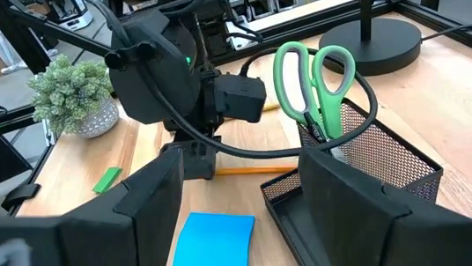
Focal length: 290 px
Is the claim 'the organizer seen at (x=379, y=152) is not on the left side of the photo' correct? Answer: yes
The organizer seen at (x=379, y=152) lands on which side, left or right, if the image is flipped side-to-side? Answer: left
